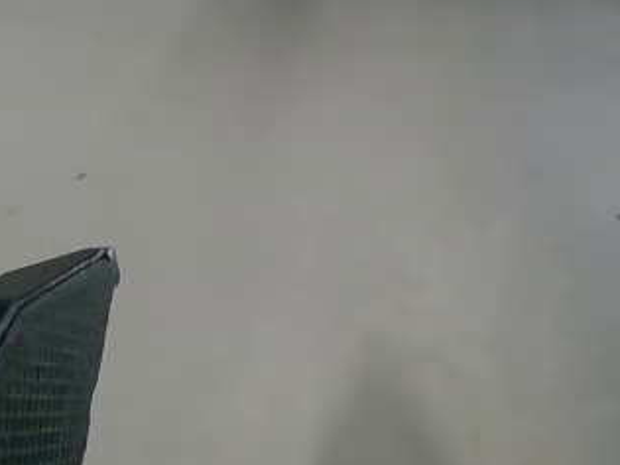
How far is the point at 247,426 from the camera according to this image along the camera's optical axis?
13.9cm

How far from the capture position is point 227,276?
6.64 inches

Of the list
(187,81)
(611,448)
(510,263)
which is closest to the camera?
(611,448)

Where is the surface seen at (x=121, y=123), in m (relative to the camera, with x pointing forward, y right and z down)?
(0.217, -0.052, -0.031)

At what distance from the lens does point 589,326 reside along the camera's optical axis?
0.157m

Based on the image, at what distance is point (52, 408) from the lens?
8.2 centimetres

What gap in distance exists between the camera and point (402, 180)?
0.196m

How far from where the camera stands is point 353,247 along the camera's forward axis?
176mm

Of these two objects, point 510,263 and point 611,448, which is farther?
point 510,263

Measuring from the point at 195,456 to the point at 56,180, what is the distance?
9.2 cm

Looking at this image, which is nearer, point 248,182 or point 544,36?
point 248,182

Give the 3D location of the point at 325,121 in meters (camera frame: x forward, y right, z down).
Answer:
(0.218, 0.005, -0.031)

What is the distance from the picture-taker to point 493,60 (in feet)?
0.819

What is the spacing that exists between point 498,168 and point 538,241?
30 mm

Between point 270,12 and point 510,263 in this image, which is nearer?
point 510,263

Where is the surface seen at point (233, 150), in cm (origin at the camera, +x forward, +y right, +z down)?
(20.6, -2.0, -2.2)

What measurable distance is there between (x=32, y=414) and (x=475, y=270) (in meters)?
0.113

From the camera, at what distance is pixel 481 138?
8.33 inches

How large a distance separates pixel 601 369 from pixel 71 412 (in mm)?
103

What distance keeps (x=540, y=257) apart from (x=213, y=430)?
0.272ft

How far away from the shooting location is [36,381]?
7.8 cm

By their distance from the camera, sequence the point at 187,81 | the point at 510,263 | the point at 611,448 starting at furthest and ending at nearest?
the point at 187,81
the point at 510,263
the point at 611,448

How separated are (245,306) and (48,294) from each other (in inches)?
3.17
